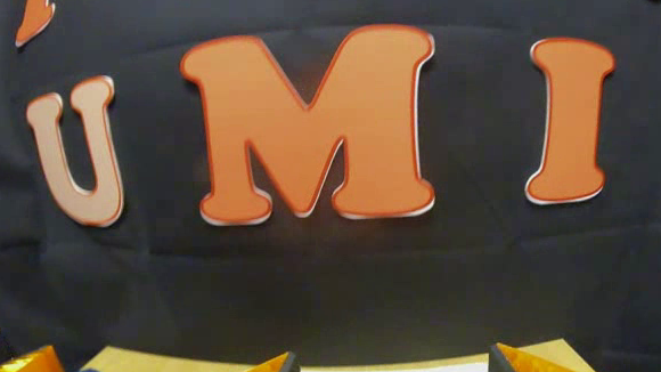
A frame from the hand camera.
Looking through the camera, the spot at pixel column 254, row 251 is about 58cm away.
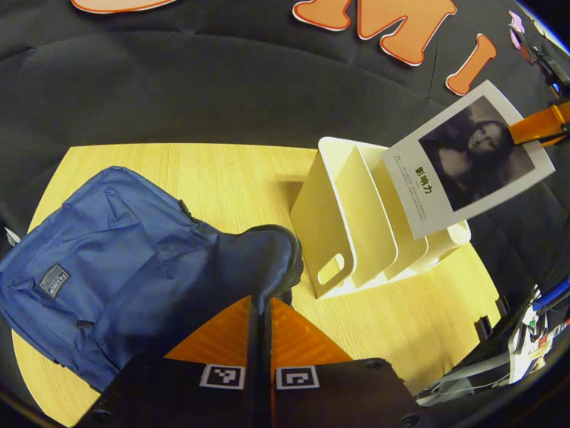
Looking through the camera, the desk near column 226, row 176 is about 53cm away.
